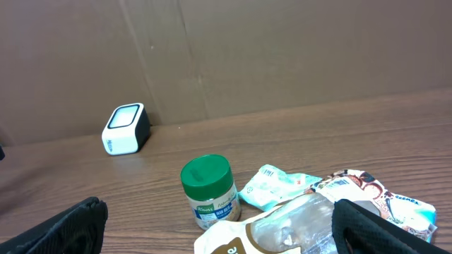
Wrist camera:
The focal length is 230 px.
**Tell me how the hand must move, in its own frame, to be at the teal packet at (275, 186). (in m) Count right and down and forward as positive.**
[0.073, 0.143, 0.191]

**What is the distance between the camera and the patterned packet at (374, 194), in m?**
0.237

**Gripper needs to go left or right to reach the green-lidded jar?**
left

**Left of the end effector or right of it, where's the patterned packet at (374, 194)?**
right

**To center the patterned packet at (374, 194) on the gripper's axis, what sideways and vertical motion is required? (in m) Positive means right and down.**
[0.157, 0.092]

